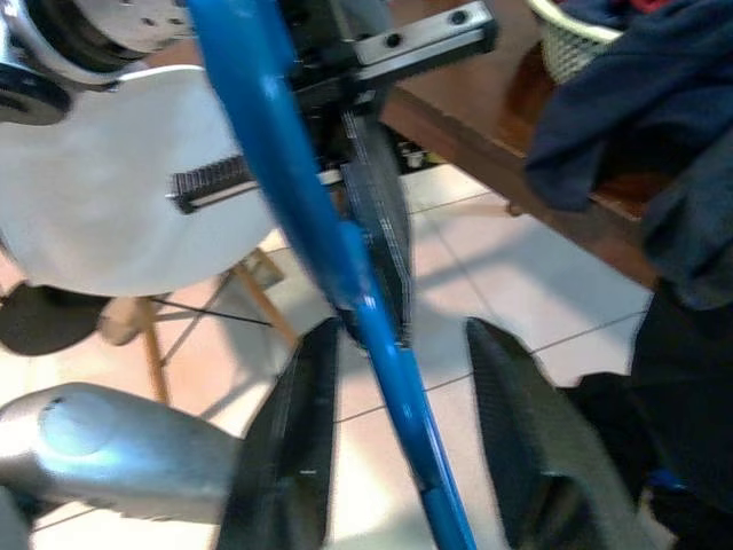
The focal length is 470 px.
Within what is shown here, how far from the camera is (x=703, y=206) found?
0.324 metres

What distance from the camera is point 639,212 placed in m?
0.382

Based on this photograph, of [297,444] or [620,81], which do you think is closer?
[297,444]

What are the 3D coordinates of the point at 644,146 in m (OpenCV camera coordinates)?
(0.226, -0.096, 0.379)

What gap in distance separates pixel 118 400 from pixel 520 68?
55.0cm

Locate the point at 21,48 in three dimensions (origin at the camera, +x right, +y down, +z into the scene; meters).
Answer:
(-0.187, -0.113, 0.244)

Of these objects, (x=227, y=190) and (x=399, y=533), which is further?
(x=399, y=533)

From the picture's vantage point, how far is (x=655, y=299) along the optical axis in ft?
1.136

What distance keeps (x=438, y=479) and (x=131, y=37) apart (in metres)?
0.252

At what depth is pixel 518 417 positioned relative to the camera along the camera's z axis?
75 mm

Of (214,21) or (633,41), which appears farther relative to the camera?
(633,41)

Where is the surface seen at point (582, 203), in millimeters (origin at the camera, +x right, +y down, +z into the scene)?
(183, -51, 396)

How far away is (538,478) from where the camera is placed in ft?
0.217

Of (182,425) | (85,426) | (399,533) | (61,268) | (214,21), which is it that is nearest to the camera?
(214,21)

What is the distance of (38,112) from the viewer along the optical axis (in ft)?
0.875

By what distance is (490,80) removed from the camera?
54.4cm

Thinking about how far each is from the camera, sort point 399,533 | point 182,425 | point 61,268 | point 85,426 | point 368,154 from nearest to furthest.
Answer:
point 368,154 → point 85,426 → point 182,425 → point 61,268 → point 399,533

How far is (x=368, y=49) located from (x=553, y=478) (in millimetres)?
134

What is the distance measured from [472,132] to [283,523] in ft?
1.583

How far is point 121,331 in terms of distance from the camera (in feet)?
3.362

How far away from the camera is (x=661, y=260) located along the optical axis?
1.051ft

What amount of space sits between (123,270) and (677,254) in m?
0.634

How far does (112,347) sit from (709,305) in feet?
3.693
